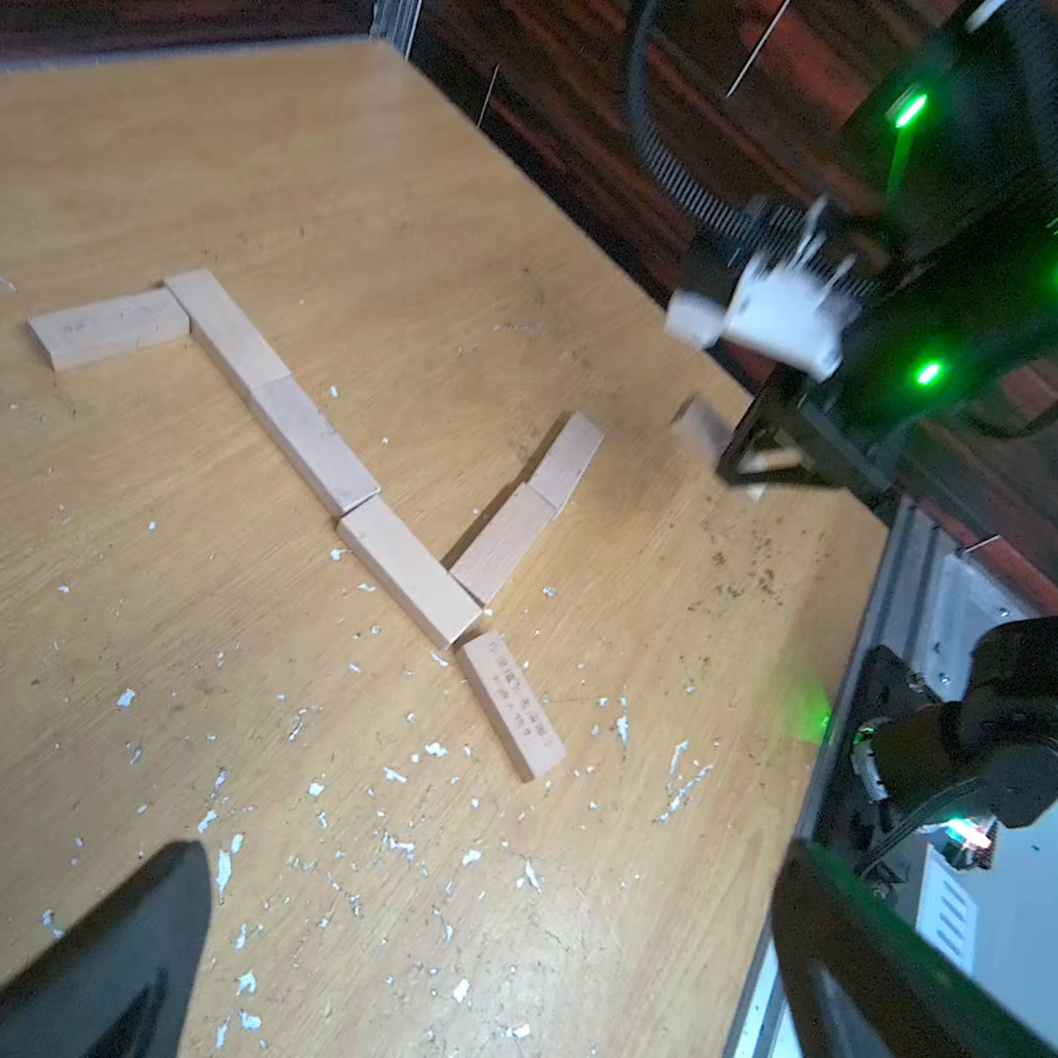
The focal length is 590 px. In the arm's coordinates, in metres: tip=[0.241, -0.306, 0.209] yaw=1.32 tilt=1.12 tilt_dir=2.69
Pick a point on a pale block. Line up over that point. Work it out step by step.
Pale block: pixel (379, 538)
Where the gripper would land: (296, 933)
Offset right in the image ≈ 0.014 m
Offset up in the image ≈ 0.177 m
Image right, in the arm's axes = (cos(yaw), sin(yaw)) = (cos(1.32), sin(1.32)) = (0.248, 0.969)
Image up, in the arm's axes = (-sin(yaw), cos(yaw)) = (-0.969, 0.248)
Move = offset right · image right + offset up · image up = 0.014 · (0.248, 0.969) + 0.177 · (-0.969, 0.248) = (-0.168, 0.057) m
Target = tip + move = (0.241, -0.306) + (-0.168, 0.057) = (0.073, -0.249) m
Distance to move = √((-0.168)² + 0.057²) = 0.177 m
Already lined up (within 0.02 m)? 0.177 ≥ 0.02, so no
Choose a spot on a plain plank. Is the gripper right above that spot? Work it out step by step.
Plain plank: pixel (97, 332)
Where the gripper would land: (296, 933)
Offset right in the image ≈ -0.155 m
Offset up in the image ≈ 0.260 m
Image right, in the arm's axes = (cos(yaw), sin(yaw)) = (cos(1.32), sin(1.32)) = (0.248, 0.969)
Image up, in the arm's axes = (-sin(yaw), cos(yaw)) = (-0.969, 0.248)
Move = offset right · image right + offset up · image up = -0.155 · (0.248, 0.969) + 0.260 · (-0.969, 0.248) = (-0.290, -0.086) m
Target = tip + move = (0.241, -0.306) + (-0.290, -0.086) = (-0.049, -0.392) m
Distance to move = √((-0.290)² + (-0.086)²) = 0.302 m
Lined up (within 0.02 m)? 0.302 ≥ 0.02, so no
